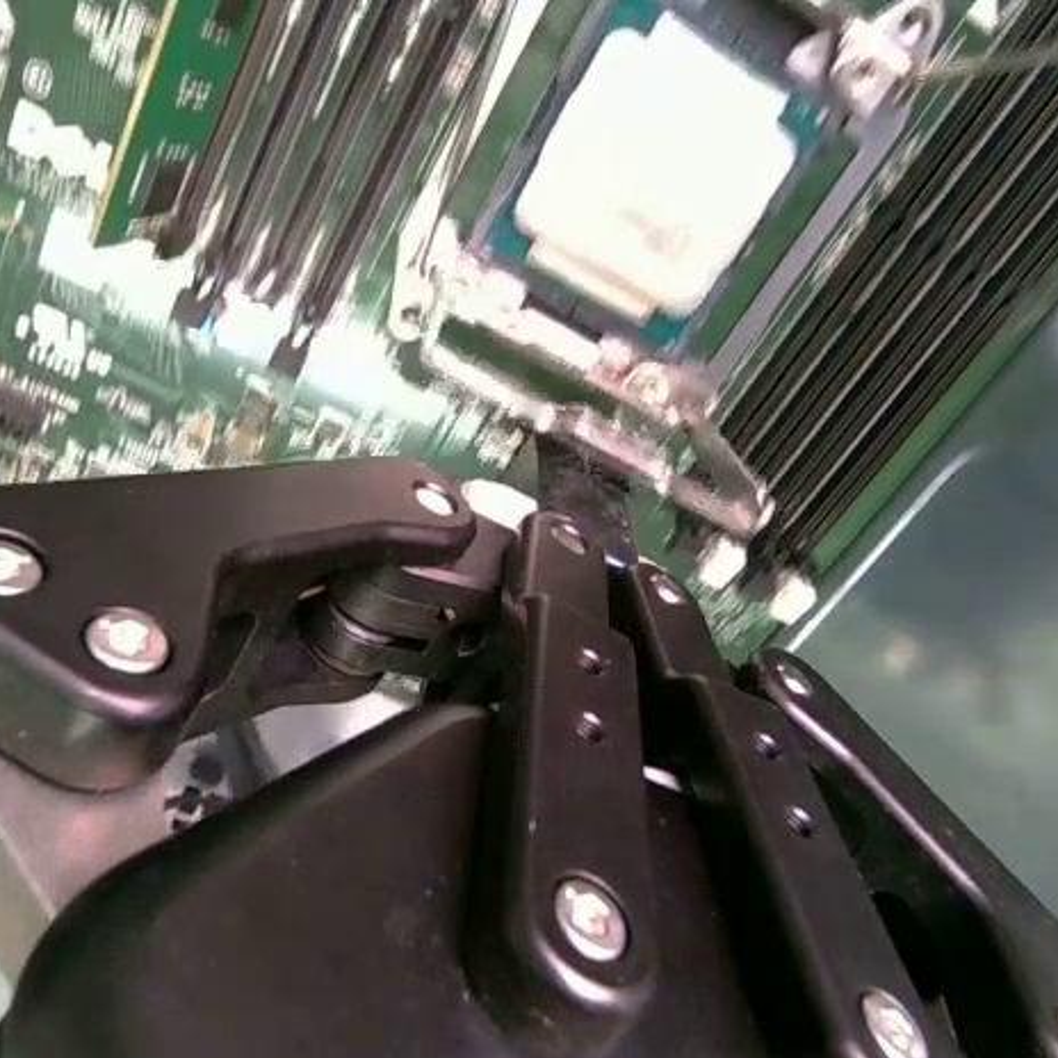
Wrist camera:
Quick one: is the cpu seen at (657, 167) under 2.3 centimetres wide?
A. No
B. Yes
A
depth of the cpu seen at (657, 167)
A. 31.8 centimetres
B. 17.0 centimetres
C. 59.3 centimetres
B
